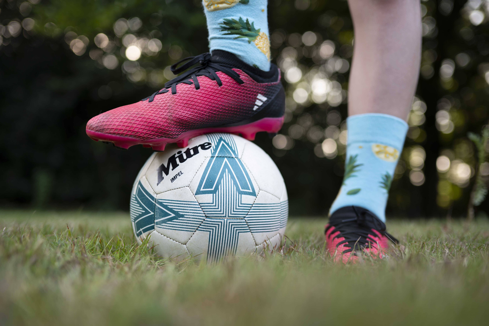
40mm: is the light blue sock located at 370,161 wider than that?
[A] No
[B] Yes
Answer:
B
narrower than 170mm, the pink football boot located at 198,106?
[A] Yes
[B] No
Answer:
A
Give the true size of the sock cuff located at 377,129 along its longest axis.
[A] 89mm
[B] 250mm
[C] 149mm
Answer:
A
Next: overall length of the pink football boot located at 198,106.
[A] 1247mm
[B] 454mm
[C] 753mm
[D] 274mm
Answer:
D
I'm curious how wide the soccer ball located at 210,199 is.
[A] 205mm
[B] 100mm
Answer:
A
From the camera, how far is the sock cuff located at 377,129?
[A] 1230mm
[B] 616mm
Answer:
B
